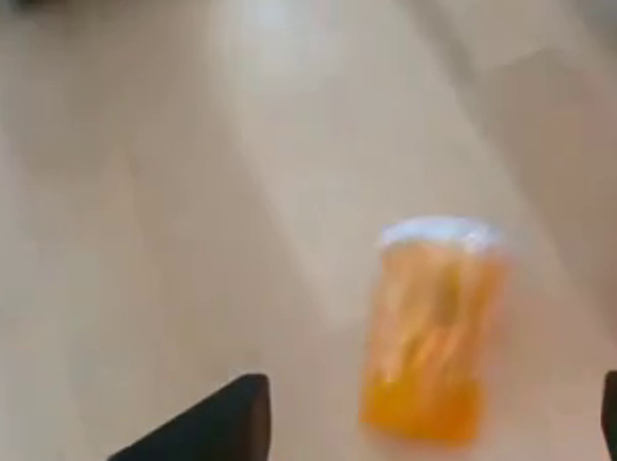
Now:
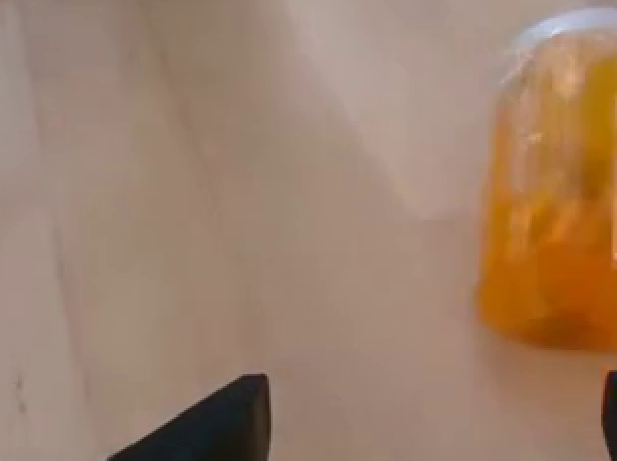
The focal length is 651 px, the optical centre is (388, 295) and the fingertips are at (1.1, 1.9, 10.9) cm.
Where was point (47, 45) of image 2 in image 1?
[29, 135]
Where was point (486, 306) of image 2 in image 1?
[370, 407]
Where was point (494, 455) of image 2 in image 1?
out of view
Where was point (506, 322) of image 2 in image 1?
[384, 420]
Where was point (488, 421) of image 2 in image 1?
out of view
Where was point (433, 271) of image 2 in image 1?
[337, 375]
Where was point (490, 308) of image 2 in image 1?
[372, 408]
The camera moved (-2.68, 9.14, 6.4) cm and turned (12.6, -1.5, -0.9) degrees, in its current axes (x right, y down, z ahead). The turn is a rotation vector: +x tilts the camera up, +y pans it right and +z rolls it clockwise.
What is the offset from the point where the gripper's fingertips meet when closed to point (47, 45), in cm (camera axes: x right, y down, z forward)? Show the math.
Same point in image 1: (29, 135)
Lens distortion: small
With the camera's turn undone = (29, 135) rotated by (-12.6, 1.5, 0.9) degrees = (62, 277)
Disparity in y = 277 - 45 = 232 px
Pixels from centre = 277 - 295 = -18 px
Depth = (focal length × move down - pixels from centre × move ahead) / disparity = (651 × 9.14 - (-18) × 6.4) / 232 = (5950.14 - (-115.2)) / 232 = 6065.34 / 232 = 26.1 cm
Right of the camera = (x - centre x) × depth / focal length = (47 - 388) × 26.1 / 651 = -13.7 cm
Down from the camera = (y - centre y) × depth / focal length = (45 - 295) × 26.1 / 651 = -10.0 cm
Offset = (right, down, depth) - fingertips = (-13.7, -10.0, 26.1) - (1.1, 1.9, 10.9) = (-14.8, -11.9, 15.2) cm
Would closing now pinch that exact spot? no
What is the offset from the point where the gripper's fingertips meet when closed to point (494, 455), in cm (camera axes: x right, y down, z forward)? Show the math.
Same point in image 1: out of view, so can't triangulate
Estimated depth ≈ 14.6 cm
Right of the camera = (x - centre x) × depth / focal length = (494 - 388) × 14.6 / 651 = 2.4 cm
Down from the camera = (y - centre y) × depth / focal length = (455 - 295) × 14.6 / 651 = 3.6 cm
Offset = (right, down, depth) - fingertips = (2.4, 3.6, 14.6) - (1.1, 1.9, 10.9) = (1.3, 1.7, 3.7) cm
Would closing now pinch that exact spot? no
